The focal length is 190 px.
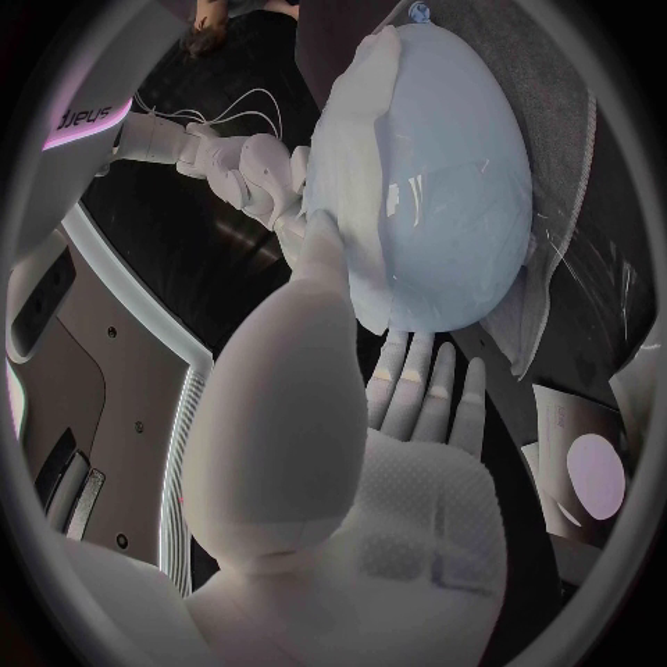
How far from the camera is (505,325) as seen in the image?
17.3 centimetres

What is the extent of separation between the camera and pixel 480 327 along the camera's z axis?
0.24 metres

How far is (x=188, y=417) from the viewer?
1032 mm

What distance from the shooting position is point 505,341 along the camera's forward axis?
0.18 m

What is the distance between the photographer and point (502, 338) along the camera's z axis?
183 mm
